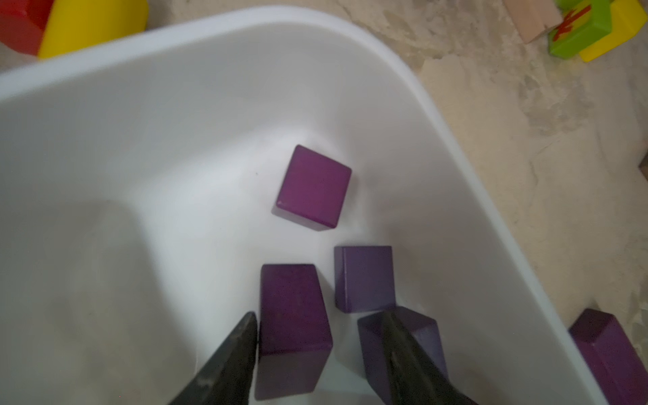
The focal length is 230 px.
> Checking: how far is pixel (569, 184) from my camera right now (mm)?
About 181 mm.
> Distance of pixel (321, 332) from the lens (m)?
About 0.10 m.
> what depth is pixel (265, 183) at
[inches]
About 5 in.
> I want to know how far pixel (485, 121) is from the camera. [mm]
About 171 mm.
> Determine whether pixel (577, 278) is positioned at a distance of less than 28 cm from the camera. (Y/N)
Y.
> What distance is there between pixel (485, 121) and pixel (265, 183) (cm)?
About 17 cm.
